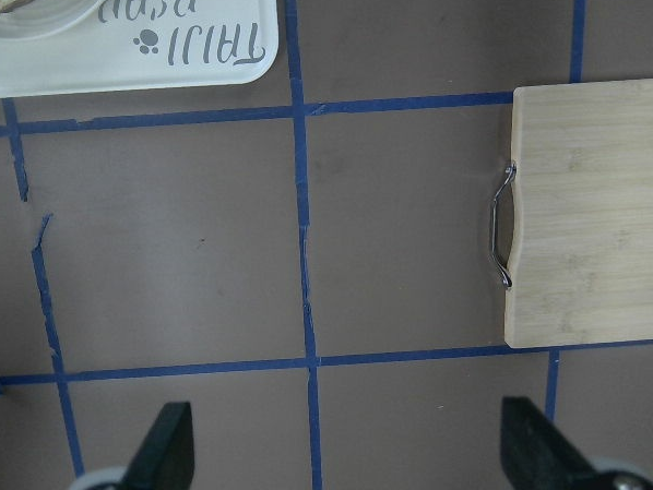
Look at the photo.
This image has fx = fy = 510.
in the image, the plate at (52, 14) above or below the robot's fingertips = Above
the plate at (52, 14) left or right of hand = Left
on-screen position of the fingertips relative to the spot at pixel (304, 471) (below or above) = Above
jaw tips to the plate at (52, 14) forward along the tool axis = 27.3 centimetres
